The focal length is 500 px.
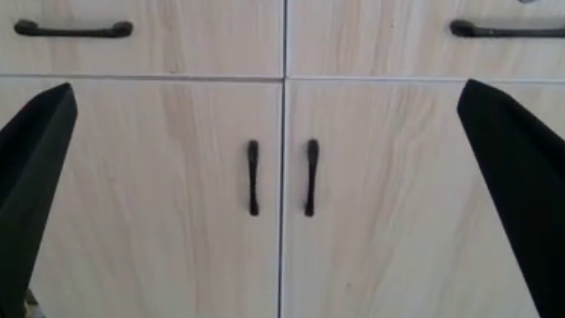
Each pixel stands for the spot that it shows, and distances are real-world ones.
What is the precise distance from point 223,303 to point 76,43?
0.520 metres

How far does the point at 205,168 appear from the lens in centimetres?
60.3

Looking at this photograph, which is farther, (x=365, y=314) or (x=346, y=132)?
(x=365, y=314)

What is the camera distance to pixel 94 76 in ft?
1.652

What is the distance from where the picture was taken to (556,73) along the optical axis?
1.683 ft

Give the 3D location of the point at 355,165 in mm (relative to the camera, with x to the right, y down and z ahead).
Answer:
(84, 7, 601)

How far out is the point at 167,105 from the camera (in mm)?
532

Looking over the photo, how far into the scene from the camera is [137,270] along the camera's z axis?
76.9 centimetres

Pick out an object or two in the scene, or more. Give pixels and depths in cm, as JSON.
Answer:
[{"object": "drawers", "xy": [74, 18], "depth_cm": 45.4}, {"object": "cupboard doors", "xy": [388, 209], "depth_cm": 65.7}]

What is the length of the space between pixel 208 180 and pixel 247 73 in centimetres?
17.1

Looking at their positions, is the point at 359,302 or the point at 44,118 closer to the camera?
the point at 44,118

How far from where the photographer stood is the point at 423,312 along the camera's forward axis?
84.7 cm

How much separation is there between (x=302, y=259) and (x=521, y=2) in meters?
0.446

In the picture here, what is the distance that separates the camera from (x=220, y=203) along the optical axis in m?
0.650

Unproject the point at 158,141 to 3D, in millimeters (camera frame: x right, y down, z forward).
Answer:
(-145, -20, 569)

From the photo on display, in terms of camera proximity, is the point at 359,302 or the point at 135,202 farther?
the point at 359,302

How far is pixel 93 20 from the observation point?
45.6cm

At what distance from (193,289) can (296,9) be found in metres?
0.521
